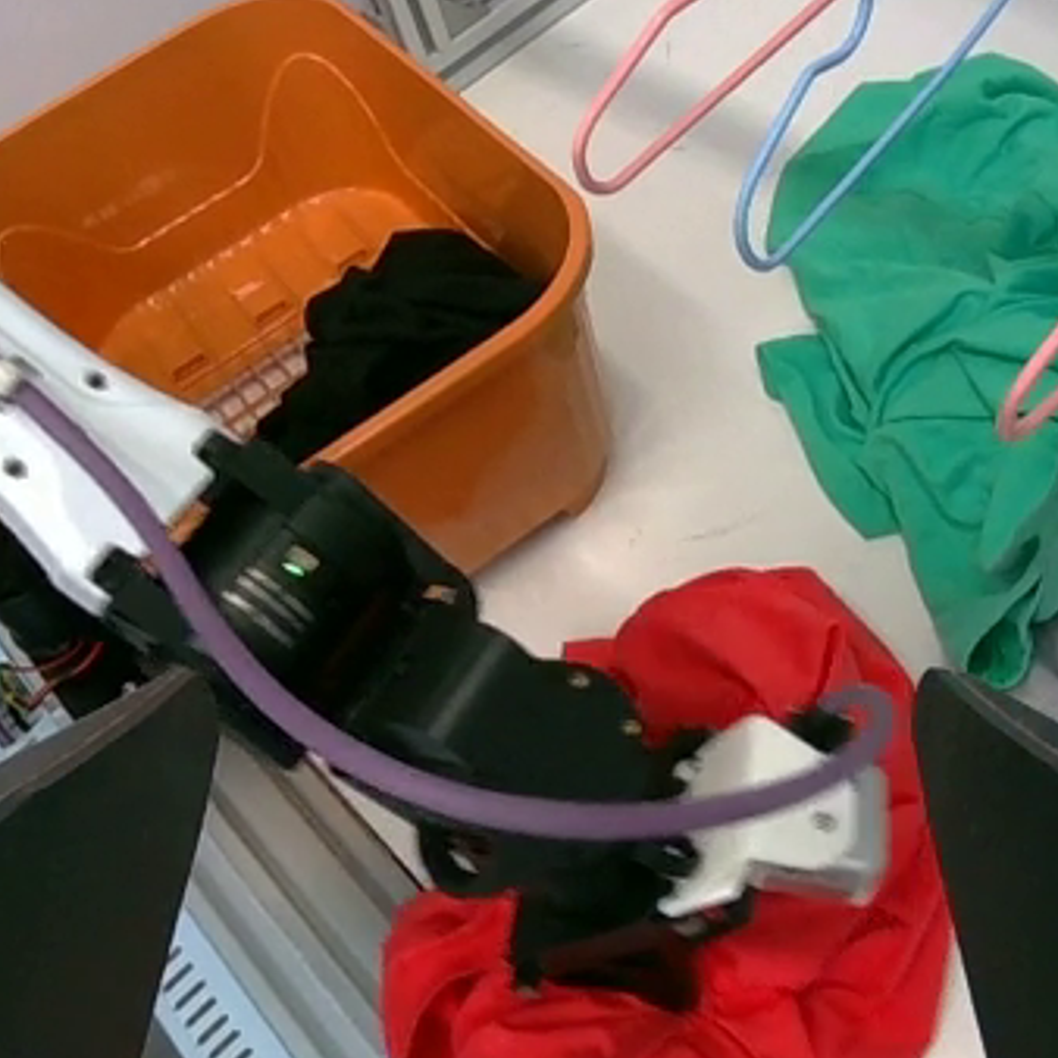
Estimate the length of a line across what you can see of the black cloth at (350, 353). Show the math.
Physical size ≈ 16.5 cm
Edge pixels: (263, 417), (491, 251)
Size in pixels = √((491 − 263)² + (417 − 251)²) = 282 px
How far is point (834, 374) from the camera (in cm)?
67.4
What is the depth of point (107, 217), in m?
0.781
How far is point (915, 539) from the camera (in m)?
0.610
